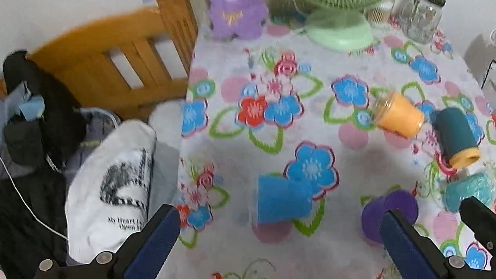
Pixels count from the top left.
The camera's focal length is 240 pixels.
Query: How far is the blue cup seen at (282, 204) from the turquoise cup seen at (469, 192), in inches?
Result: 11.6 in
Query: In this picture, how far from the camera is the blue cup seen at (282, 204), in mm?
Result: 294 mm
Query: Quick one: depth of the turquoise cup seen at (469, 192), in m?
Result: 0.285 m
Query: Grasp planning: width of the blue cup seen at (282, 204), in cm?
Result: 7.1 cm
